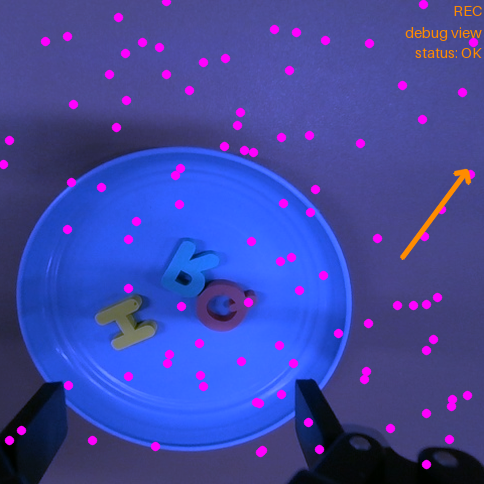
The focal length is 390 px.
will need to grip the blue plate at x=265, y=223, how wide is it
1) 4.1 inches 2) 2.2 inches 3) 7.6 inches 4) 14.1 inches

3) 7.6 inches

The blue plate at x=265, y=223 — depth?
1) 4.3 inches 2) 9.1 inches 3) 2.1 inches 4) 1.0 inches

2) 9.1 inches

